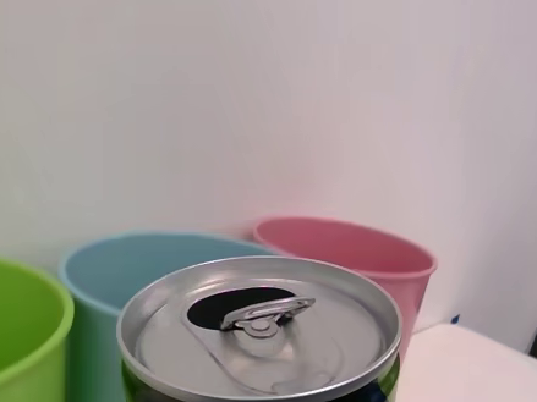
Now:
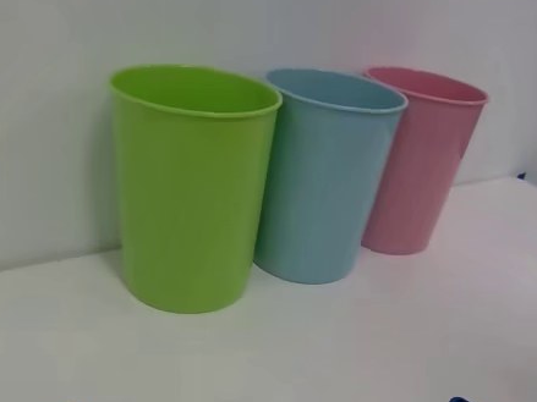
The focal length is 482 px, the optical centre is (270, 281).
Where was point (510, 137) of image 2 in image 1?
[440, 280]
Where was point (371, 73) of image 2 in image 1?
[260, 232]
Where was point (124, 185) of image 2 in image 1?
out of view
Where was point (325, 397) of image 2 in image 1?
out of view
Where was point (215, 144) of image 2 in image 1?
out of view
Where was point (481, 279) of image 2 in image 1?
out of view
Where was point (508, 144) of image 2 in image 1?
[438, 288]
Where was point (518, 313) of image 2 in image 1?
out of view
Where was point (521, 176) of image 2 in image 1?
[455, 320]
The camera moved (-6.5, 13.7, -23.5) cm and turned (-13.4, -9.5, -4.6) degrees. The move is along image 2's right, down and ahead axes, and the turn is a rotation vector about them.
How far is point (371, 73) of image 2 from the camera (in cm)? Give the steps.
Match in image 1: (260, 232)
Lens distortion: small
With the camera's turn undone = (260, 232) rotated by (13.4, 9.5, 4.6) degrees = (351, 114)
Parallax in y = 114 - 73 = 41 px
Pixels from centre = 114 - 281 = -167 px
Depth = (focal length × move down - pixels from centre × move ahead) / parallax = (482 × 13.7 - (-167) × (-23.5)) / 41 = (6603.4 - 3924.5) / 41 = 2678.9 / 41 = 65.3 cm
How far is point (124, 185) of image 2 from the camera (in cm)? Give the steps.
Match in image 1: out of view, so can't triangulate
Depth ≈ 46.5 cm
